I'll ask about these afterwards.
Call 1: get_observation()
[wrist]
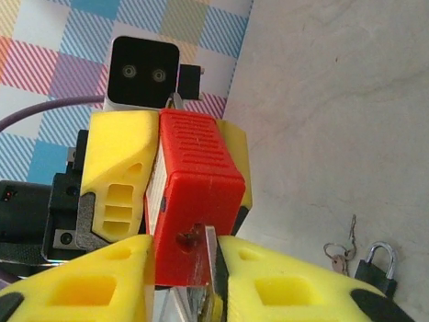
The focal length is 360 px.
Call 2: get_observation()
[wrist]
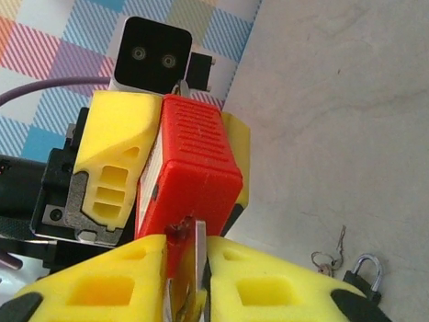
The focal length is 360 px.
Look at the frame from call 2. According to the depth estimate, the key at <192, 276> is 3.2 inches from the camera.
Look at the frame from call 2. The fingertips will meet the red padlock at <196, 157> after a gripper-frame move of 0.1 inches right, 0.9 inches up and 0.3 inches forward.
